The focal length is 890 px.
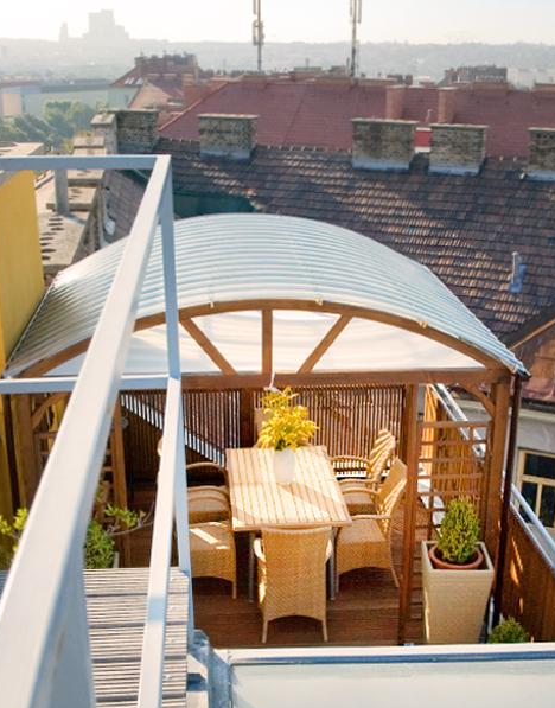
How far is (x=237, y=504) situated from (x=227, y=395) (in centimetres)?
161

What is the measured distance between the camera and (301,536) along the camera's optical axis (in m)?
5.90

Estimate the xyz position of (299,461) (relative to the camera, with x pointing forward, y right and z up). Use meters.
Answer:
(7.07, 0.17, -0.86)

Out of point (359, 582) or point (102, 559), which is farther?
point (359, 582)

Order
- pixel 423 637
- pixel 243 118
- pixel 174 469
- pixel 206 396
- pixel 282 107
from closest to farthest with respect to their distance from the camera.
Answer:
1. pixel 174 469
2. pixel 423 637
3. pixel 206 396
4. pixel 243 118
5. pixel 282 107

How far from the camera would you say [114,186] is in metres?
14.8

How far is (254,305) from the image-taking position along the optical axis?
5.81 meters

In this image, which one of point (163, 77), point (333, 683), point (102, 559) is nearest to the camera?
point (333, 683)

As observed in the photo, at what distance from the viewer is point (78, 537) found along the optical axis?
698mm

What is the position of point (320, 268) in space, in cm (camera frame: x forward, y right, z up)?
(660, 32, 63)

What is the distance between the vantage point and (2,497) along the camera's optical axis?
5792 mm

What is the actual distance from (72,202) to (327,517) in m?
5.42

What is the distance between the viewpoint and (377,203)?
642 inches

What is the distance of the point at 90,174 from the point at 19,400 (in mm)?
6400

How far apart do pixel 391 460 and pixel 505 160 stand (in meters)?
10.4

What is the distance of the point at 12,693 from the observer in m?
0.54

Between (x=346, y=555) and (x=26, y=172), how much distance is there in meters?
3.73

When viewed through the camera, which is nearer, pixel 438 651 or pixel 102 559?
pixel 438 651

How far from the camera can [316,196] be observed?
54.8ft

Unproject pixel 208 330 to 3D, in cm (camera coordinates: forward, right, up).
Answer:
(673, -52, 18)

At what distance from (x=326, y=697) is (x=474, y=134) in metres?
14.5

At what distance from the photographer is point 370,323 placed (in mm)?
6505

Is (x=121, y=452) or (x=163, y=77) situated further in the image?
(x=163, y=77)
